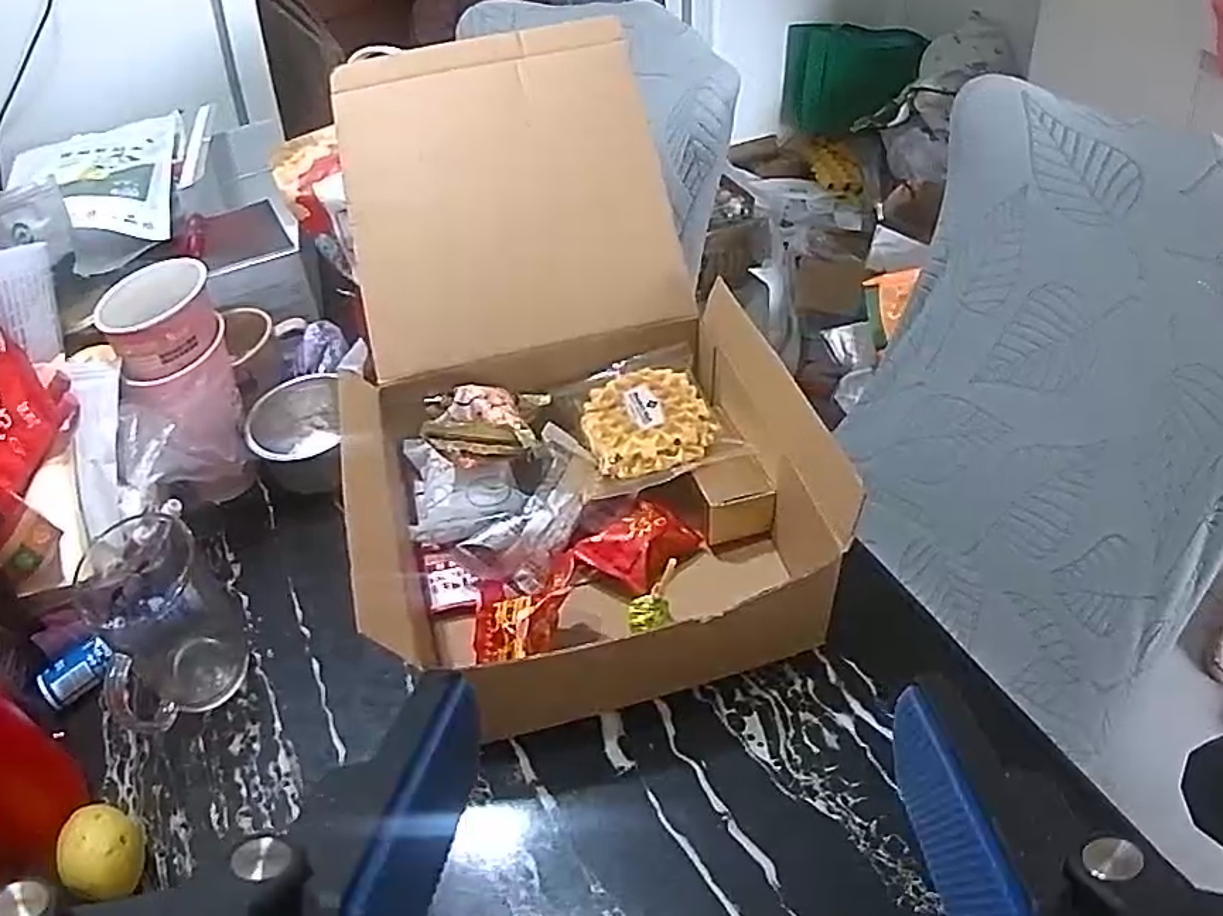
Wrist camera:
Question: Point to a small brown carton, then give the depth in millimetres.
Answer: (735, 495), 545 mm

